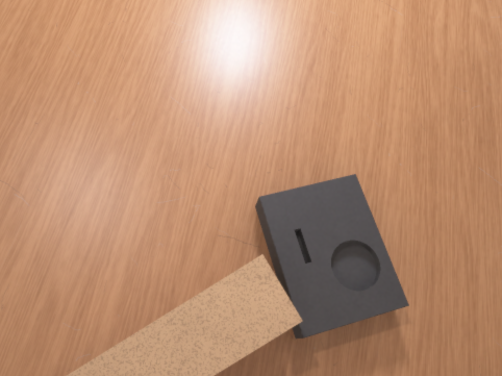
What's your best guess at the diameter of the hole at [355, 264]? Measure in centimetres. 3.5 cm
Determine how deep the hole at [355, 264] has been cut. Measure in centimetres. 0.7 cm
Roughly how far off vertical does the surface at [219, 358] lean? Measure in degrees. 73°
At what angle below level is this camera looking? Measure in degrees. 68°
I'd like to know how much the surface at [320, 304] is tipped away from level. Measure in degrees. 0°
